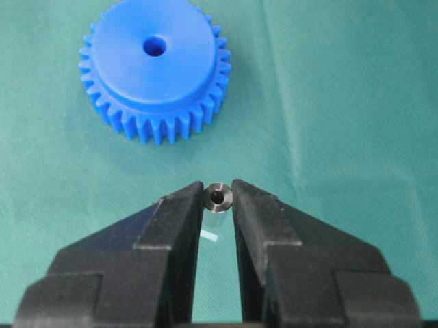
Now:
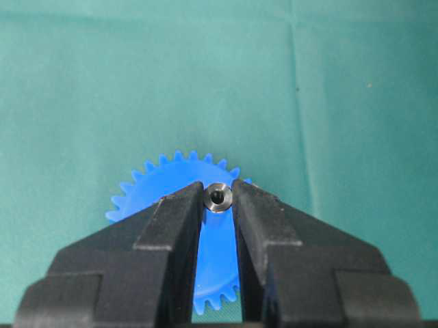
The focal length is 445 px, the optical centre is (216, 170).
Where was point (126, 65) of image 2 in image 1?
out of view
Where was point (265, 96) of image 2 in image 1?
out of view
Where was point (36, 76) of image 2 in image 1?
out of view
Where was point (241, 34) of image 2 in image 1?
out of view
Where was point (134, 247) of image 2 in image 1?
on the gripper
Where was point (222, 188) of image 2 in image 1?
moved
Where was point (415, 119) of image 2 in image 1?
out of view
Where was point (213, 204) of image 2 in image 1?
moved
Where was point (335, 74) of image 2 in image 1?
out of view
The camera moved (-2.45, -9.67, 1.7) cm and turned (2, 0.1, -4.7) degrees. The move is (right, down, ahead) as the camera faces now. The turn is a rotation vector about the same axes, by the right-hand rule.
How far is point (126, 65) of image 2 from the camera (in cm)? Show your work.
Match in image 1: out of view, so can't triangulate
Depth by eye ~ 28.9 cm
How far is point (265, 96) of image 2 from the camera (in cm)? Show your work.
Match in image 1: out of view, so can't triangulate
Depth by eye ~ 29.0 cm
